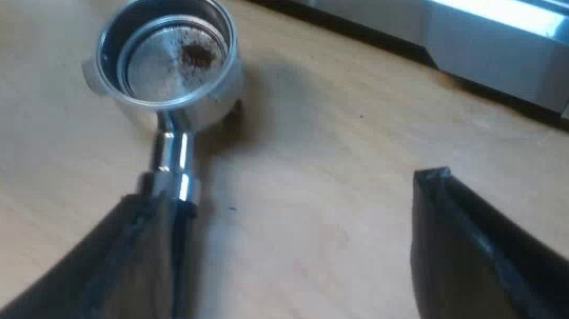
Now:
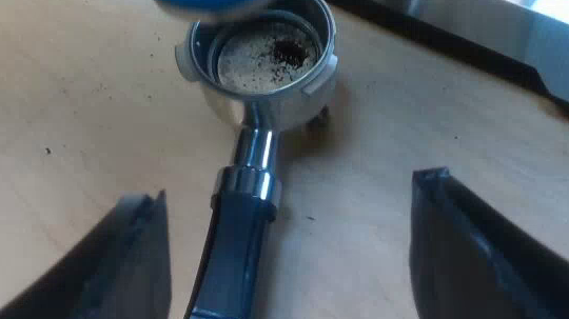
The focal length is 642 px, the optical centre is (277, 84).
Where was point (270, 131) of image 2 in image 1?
[185, 133]
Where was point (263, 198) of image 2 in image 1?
[184, 199]
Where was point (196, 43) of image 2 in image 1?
[104, 58]
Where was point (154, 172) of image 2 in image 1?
[77, 182]
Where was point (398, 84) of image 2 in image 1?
[305, 71]
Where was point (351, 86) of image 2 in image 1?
[261, 77]
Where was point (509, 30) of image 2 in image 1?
[398, 14]
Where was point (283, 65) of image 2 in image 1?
[192, 69]
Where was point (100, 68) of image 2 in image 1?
[11, 83]
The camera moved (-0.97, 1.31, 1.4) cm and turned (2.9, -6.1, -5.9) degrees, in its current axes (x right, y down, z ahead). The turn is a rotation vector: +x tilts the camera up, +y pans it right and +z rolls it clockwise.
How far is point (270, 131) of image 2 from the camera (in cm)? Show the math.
Match in image 1: (185, 133)
Lens distortion: small
Without the rotation = (185, 133) rotated by (-2.9, 6.1, 5.9) degrees = (247, 159)
Parallax in y = 159 − 131 = 28 px
Pixels from centre = 159 − 84 = 75 px
Depth = (focal length × move down − pixels from centre × move ahead) / parallax = (642 × 1.31 − 75 × 1.4) / 28 = (841.02 − 105) / 28 = 736.02 / 28 = 26.3 cm
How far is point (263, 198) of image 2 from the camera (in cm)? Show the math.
Match in image 1: (184, 199)
Lens distortion: small
Without the rotation = (184, 199) rotated by (-2.9, 6.1, 5.9) degrees = (239, 225)
Parallax in y = 225 − 198 = 27 px
Pixels from centre = 225 − 84 = 141 px
Depth = (focal length × move down − pixels from centre × move ahead) / parallax = (642 × 1.31 − 141 × 1.4) / 27 = (841.02 − 197.4) / 27 = 643.62 / 27 = 23.8 cm
